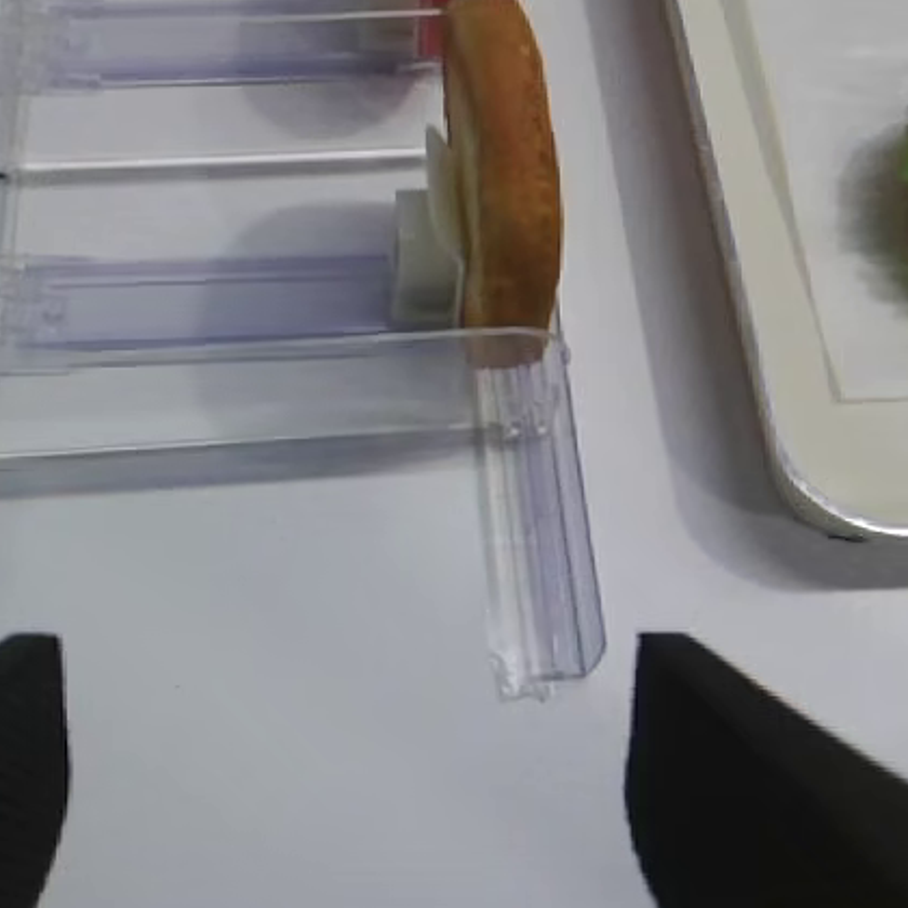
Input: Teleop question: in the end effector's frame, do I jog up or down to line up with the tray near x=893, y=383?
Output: In the gripper frame, the vertical direction toward the tray near x=893, y=383 is down.
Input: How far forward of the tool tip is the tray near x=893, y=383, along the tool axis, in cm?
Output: The axial distance from the jaws to the tray near x=893, y=383 is 20.5 centimeters.
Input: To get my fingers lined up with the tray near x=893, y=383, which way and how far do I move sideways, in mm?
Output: The sideways correction needed to align the end effector with the tray near x=893, y=383 is 167 millimeters to the right.
